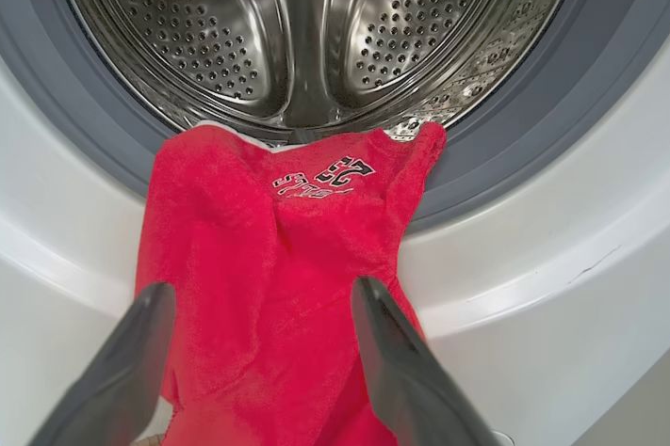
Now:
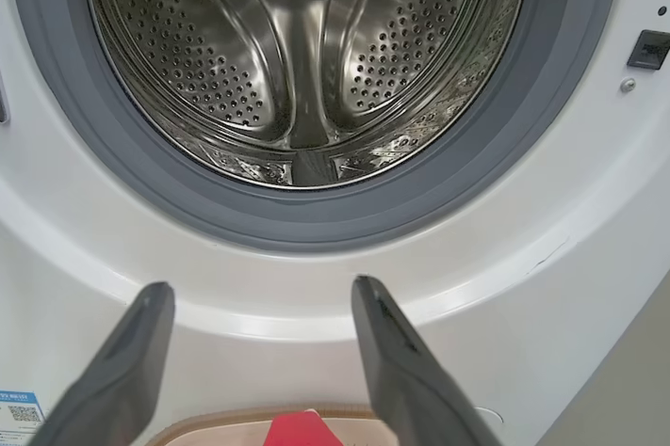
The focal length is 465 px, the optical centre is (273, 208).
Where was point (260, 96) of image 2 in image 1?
[255, 66]
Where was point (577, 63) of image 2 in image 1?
[663, 22]
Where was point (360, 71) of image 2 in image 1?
[368, 44]
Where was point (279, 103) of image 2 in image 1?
[276, 74]
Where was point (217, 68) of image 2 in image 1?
[207, 30]
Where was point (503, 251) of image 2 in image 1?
[540, 255]
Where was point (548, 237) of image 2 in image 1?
[597, 240]
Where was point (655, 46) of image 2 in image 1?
out of view
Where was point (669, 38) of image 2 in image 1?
out of view
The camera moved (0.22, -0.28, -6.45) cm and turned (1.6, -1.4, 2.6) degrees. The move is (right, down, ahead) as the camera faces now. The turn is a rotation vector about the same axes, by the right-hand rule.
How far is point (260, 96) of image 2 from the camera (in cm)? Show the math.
Match in image 1: (255, 66)
Lens distortion: small
Corrected for the turn = (255, 66) rotated by (-1.6, 1.4, -2.6) degrees = (260, 81)
Disparity in y = 81 - 96 = -15 px
Pixels from centre = 81 - 208 = -127 px
Depth = (focal length * move down - pixels from centre * move ahead) / disparity = (465 * (-0.28) - (-127) * (-6.45)) / (-15) = (-130.2 - 819.15) / (-15) = -949.35 / (-15) = 63.3 cm
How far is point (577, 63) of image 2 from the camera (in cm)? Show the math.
Match in image 1: (663, 22)
Lens distortion: too large to triangulate
Depth by eye ~ 27.0 cm
